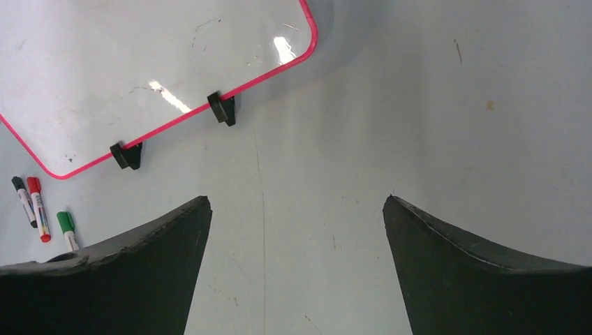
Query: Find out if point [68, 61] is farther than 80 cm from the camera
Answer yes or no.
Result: No.
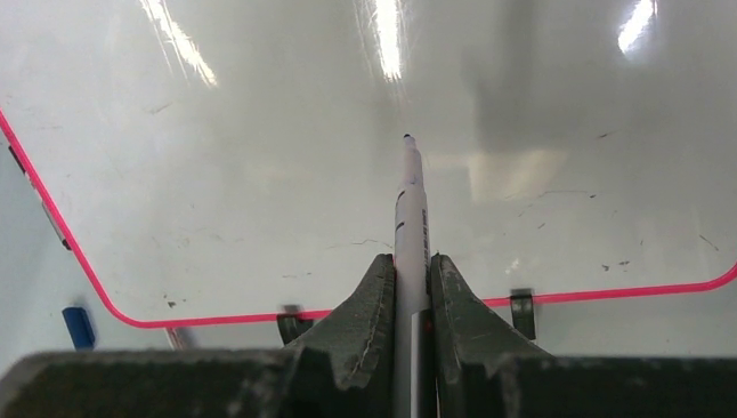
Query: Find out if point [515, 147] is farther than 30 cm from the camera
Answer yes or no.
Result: No.
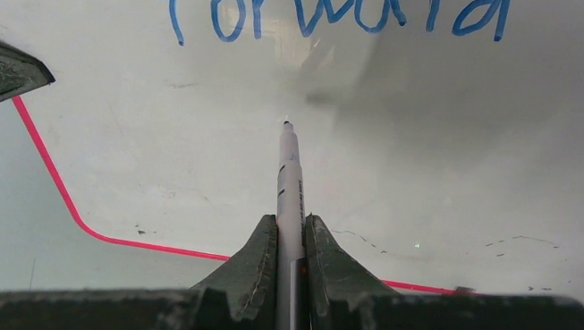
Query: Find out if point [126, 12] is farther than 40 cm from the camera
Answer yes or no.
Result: No.
